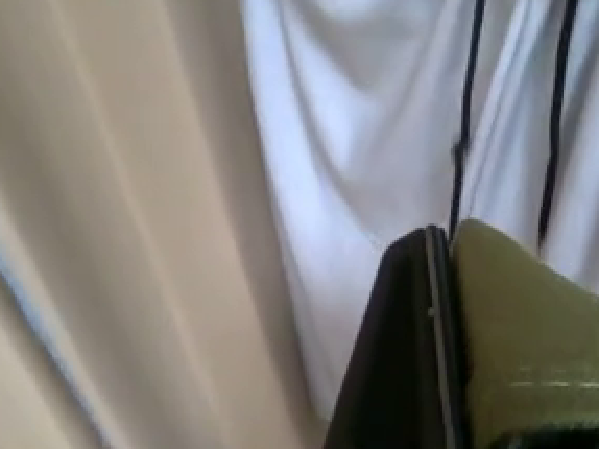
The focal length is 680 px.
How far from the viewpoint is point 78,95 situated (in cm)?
61.4

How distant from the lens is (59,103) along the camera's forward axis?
60.8 cm

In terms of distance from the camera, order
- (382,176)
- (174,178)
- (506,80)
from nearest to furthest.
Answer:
(506,80) < (382,176) < (174,178)

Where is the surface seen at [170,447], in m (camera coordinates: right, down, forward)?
(-0.169, 0.296, 0.903)

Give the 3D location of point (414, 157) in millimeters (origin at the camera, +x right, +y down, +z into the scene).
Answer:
(82, -47, 482)

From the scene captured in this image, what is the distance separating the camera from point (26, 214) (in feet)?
2.052

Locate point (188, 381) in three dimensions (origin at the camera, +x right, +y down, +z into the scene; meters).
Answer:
(-0.138, 0.199, 0.871)

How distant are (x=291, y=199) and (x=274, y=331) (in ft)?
0.881

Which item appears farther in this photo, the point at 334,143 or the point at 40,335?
the point at 40,335

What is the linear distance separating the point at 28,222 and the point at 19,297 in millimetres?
90

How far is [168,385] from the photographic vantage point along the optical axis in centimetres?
84.3

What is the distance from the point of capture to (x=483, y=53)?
38.7cm

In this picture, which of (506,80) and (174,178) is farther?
(174,178)

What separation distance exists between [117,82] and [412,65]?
0.279 m

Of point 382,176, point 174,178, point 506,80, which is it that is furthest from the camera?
point 174,178

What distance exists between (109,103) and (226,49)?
0.115 m

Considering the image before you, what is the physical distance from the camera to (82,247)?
682 millimetres

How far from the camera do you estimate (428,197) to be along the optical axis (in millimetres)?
491

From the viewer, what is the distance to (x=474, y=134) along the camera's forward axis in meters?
0.404

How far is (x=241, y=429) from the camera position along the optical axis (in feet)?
3.120

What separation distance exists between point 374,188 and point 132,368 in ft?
1.338

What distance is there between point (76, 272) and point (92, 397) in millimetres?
176

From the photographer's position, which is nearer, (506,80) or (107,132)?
(506,80)
